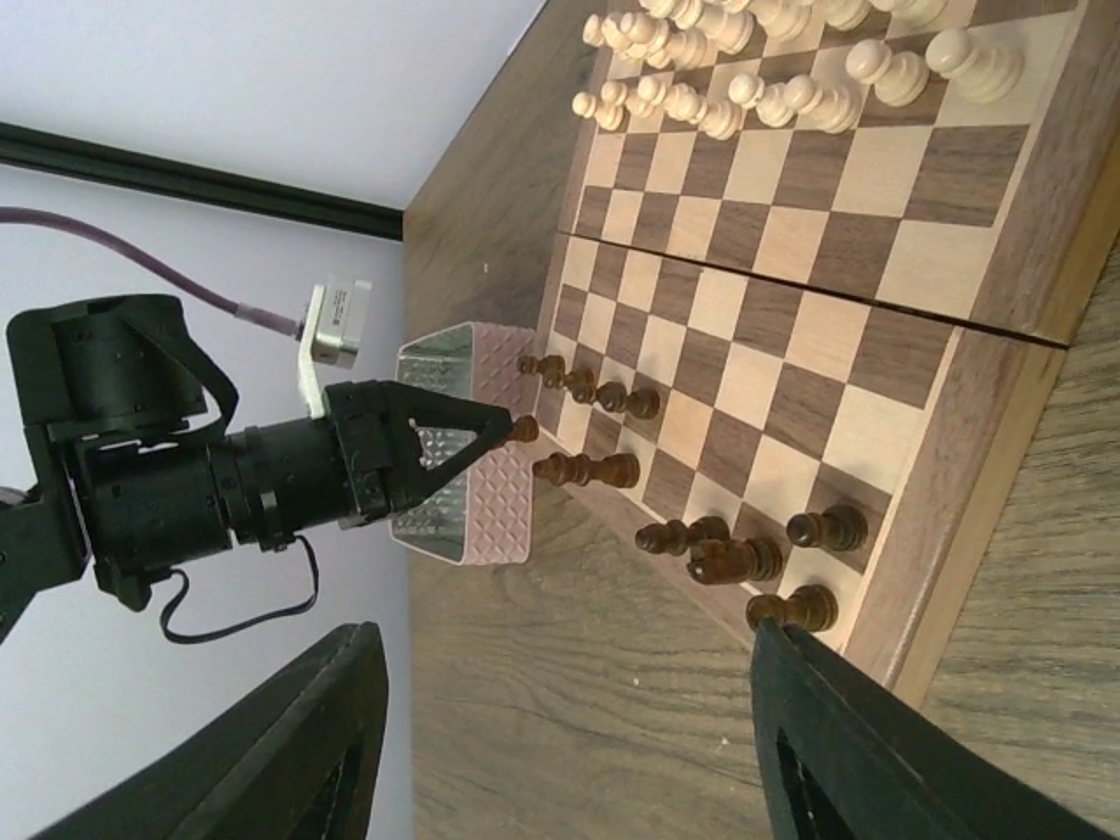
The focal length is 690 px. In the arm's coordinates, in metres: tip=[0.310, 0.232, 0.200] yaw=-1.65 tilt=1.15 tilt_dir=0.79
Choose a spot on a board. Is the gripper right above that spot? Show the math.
Board: pixel (807, 401)
Where the gripper would land: (1108, 615)
Error right in the image: about -0.086 m
Error up in the image: about 0.071 m
Image right, in the arm's axes = (cos(yaw), sin(yaw)) = (cos(-1.65), sin(-1.65)) = (-0.079, -0.997)
Image up, in the arm's axes = (-sin(yaw), cos(yaw)) = (0.997, -0.079)
Move = error right * image right + error up * image up = -0.086 * (-0.079, -0.997) + 0.071 * (0.997, -0.079) = (0.078, 0.080) m
New position = tip + move = (0.310, 0.232) + (0.078, 0.080) = (0.388, 0.312) m
Length of the move = sqrt(0.078^2 + 0.080^2) = 0.112 m
Lined up (within 0.02 m)? 0.112 >= 0.02, so no
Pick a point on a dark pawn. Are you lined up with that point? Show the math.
Dark pawn: pixel (837, 529)
Where the gripper would land: (1108, 615)
Error right in the image: about -0.068 m
Error up in the image: about 0.024 m
Image right, in the arm's axes = (cos(yaw), sin(yaw)) = (cos(-1.65), sin(-1.65)) = (-0.079, -0.997)
Image up, in the arm's axes = (-sin(yaw), cos(yaw)) = (0.997, -0.079)
Move = error right * image right + error up * image up = -0.068 * (-0.079, -0.997) + 0.024 * (0.997, -0.079) = (0.029, 0.066) m
New position = tip + move = (0.310, 0.232) + (0.029, 0.066) = (0.339, 0.298) m
Length of the move = sqrt(0.029^2 + 0.066^2) = 0.072 m
Lined up (within 0.02 m)? 0.072 >= 0.02, so no
